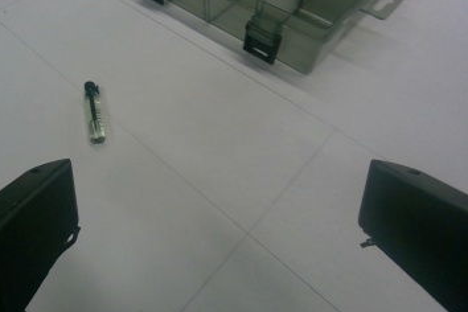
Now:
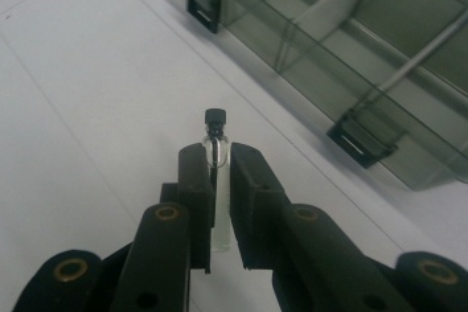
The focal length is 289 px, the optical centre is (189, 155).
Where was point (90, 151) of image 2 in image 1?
[77, 84]
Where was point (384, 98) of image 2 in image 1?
[265, 5]
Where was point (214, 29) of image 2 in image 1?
[161, 2]
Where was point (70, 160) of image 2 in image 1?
[62, 91]
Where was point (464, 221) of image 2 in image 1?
[339, 88]
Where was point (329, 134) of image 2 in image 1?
[245, 48]
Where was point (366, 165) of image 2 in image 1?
[271, 62]
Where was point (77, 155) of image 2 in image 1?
[67, 87]
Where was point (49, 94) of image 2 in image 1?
[42, 54]
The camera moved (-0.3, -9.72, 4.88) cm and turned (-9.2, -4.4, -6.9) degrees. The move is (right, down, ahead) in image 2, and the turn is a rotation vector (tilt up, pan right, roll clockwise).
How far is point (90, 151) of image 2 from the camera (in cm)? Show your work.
Match in image 1: (77, 84)
Lens distortion: small
Without the rotation = (77, 84) rotated by (9.2, 4.4, 6.9) degrees = (109, 23)
Shift in y = 23 - 151 = -128 px
Pixels from centre = 23 - 155 = -132 px
Depth = (focal length × move down - pixels from centre × move ahead) / shift = (289 × (-9.72) - (-132) × 4.88) / (-128) = (-2809.08 - (-644.16)) / (-128) = -2164.92 / (-128) = 16.9 cm
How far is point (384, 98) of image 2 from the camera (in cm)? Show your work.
Match in image 1: (265, 5)
Lens distortion: small
Without the rotation = (265, 5) rotated by (9.2, 4.4, 6.9) degrees = (322, -52)
Shift in y = -52 - 98 = -150 px
Pixels from centre = -52 - 155 = -207 px
Depth = (focal length × move down - pixels from centre × move ahead) / shift = (289 × (-9.72) - (-207) × 4.88) / (-150) = (-2809.08 - (-1010.16)) / (-150) = -1798.92 / (-150) = 12.0 cm
